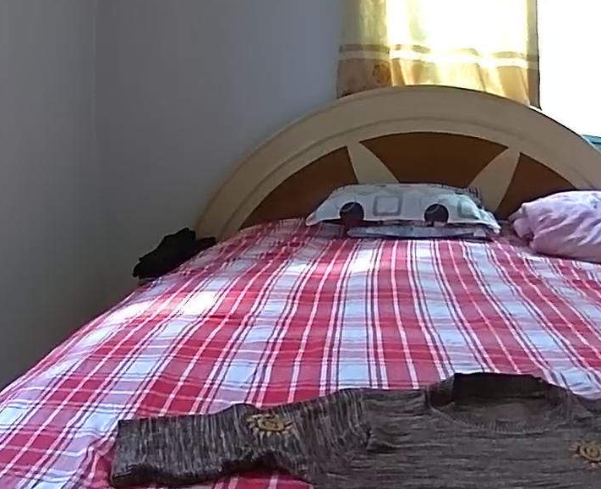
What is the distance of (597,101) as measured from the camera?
1.890m

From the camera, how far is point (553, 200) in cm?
158.6

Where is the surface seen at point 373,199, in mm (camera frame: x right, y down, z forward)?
(238, -154, 1715)

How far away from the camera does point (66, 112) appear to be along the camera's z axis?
6.480 feet

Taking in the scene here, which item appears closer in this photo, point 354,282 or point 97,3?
point 354,282

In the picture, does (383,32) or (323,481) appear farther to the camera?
(383,32)

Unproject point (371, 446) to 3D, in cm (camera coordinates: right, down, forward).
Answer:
(7.4, 21.4, 51.7)

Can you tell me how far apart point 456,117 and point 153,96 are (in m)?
1.272

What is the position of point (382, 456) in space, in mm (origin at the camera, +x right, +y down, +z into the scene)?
(84, 220, 501)

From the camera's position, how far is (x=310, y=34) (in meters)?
2.021

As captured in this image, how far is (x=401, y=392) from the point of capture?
2.042ft

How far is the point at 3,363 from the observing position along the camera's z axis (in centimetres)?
155.5

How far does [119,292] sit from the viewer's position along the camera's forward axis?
7.691 ft

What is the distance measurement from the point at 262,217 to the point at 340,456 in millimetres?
1665

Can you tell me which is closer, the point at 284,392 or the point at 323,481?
the point at 323,481

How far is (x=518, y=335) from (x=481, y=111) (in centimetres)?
128.2

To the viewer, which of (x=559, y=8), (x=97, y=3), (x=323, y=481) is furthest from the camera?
(x=97, y=3)

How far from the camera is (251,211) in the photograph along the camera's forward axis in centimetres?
213.5

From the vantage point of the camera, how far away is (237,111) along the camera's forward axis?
2126 millimetres

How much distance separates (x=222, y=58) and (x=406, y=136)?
0.837 m

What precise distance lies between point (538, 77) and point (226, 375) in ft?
5.718

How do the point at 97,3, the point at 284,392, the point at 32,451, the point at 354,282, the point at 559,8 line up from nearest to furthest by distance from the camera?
1. the point at 32,451
2. the point at 284,392
3. the point at 354,282
4. the point at 559,8
5. the point at 97,3

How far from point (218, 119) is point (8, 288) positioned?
1.069 m
